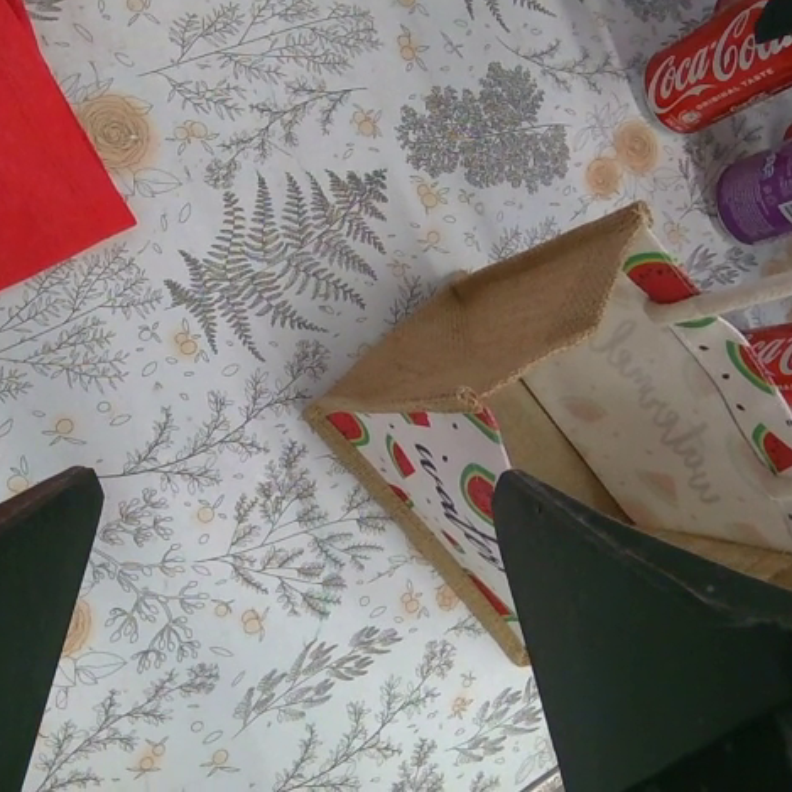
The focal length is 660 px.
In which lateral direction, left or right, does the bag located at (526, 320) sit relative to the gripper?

right

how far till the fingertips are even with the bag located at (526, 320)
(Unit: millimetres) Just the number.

140

